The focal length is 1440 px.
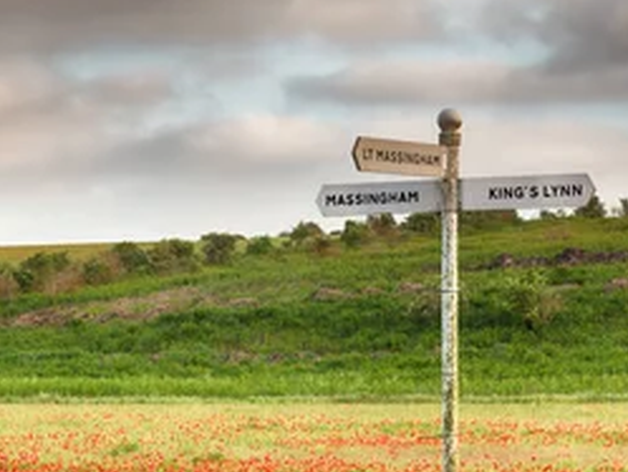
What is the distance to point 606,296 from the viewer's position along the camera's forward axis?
205 ft

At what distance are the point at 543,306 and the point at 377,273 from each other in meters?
16.2

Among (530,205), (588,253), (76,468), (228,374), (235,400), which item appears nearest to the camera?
(530,205)

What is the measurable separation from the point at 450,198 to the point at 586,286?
56.0 metres

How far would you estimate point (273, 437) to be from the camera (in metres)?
30.6

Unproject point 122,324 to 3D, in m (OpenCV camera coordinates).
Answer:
(-9.06, 4.18, 67.41)

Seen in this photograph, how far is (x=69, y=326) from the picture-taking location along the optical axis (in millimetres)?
68566

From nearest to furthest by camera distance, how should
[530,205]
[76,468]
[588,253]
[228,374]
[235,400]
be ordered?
[530,205]
[76,468]
[235,400]
[228,374]
[588,253]

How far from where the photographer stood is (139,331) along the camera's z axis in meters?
65.2

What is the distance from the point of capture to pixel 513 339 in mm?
57585

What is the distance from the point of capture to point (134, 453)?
2745 cm

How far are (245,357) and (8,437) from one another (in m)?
27.7

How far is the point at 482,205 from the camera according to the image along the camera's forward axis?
10035 millimetres

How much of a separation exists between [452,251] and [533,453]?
58.3 feet

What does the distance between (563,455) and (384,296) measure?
40.2 meters

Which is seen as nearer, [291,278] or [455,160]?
[455,160]

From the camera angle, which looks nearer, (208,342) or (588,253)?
(208,342)

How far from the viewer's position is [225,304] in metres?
69.4

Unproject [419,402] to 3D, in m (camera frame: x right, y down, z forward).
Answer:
(3.17, 5.00, 43.27)

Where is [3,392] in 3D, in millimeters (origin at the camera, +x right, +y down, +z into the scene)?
(-10534, 5316, 48186)

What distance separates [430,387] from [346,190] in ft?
125

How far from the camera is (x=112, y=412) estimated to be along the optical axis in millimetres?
39064
